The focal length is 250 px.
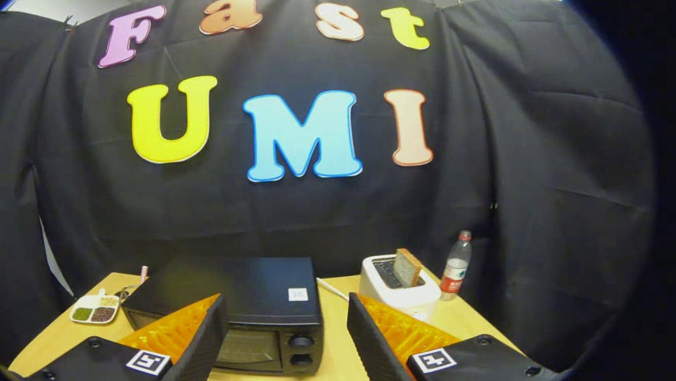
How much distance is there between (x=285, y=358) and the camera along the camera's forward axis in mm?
279

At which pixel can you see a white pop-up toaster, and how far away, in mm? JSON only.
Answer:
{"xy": [399, 294], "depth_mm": 420}

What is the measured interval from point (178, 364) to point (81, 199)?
92.9cm

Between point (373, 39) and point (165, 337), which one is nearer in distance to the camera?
point (165, 337)

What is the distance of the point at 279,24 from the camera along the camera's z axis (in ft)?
2.115

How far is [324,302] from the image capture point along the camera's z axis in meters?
0.576

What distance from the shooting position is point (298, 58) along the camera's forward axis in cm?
68.1

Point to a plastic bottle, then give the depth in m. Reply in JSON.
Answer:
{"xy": [456, 265], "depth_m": 0.551}

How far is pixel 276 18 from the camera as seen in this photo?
63.8 cm

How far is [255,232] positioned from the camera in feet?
2.358

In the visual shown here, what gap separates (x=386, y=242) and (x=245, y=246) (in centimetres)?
48.4

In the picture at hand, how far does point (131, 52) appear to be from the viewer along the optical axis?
503 millimetres

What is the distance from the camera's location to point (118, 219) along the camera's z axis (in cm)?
57.4

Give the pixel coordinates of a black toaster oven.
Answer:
[246,311]

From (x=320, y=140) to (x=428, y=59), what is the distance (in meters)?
0.623

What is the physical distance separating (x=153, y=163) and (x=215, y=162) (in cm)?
21.0

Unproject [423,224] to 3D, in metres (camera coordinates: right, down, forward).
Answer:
(0.329, 0.145, 0.902)

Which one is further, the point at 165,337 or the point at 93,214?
the point at 93,214

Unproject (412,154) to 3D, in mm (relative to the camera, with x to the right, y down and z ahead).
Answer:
(262, -141, 831)
